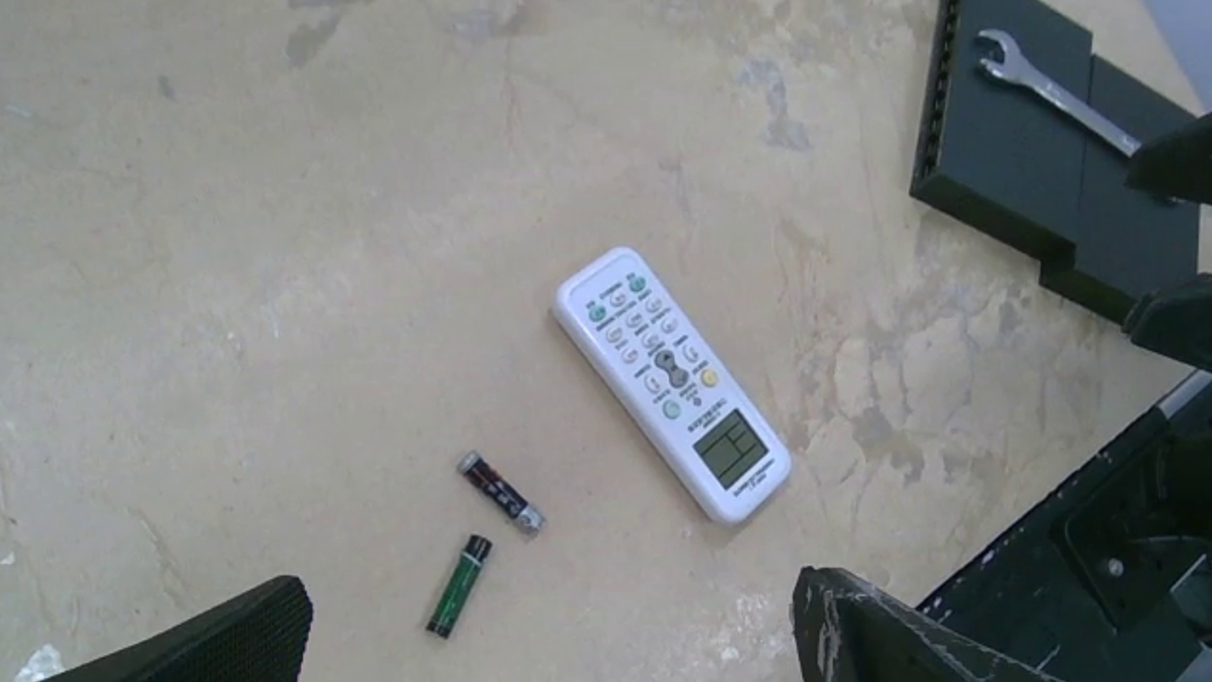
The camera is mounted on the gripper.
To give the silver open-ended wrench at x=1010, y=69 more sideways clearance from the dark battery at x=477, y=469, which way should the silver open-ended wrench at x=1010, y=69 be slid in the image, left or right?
right

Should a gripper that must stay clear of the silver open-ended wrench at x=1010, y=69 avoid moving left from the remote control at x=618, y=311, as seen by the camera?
no

